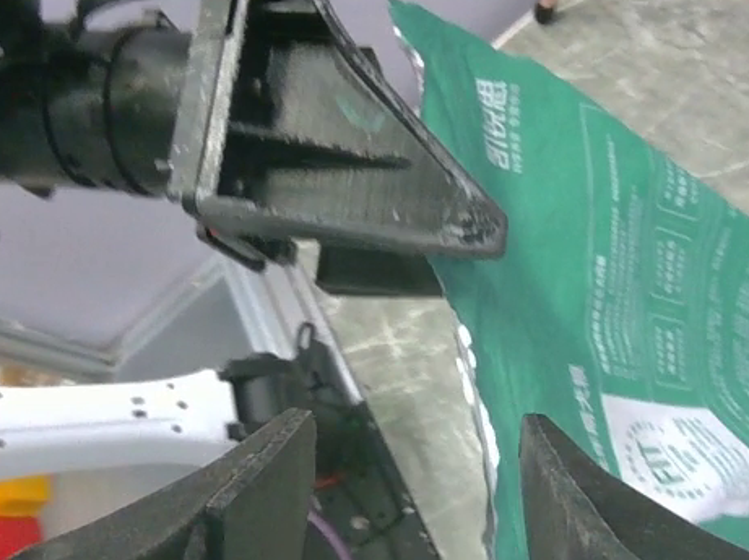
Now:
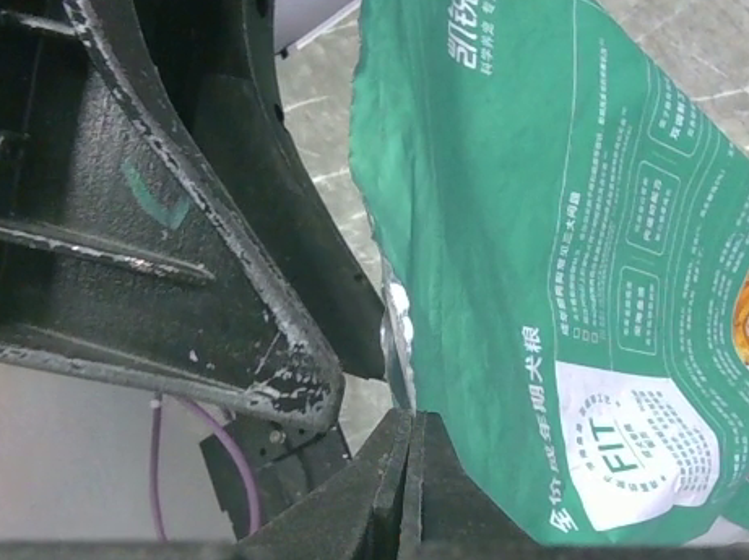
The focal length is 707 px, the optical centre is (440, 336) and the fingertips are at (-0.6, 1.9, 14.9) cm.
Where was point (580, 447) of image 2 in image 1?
[631, 463]
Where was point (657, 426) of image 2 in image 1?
[698, 446]
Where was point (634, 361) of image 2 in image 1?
[671, 394]
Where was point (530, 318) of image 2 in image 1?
[576, 360]
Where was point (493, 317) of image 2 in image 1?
[545, 358]
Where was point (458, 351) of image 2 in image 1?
[522, 382]
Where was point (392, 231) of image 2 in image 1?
[463, 292]
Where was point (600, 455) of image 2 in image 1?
[649, 470]
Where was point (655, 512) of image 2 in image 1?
[704, 517]
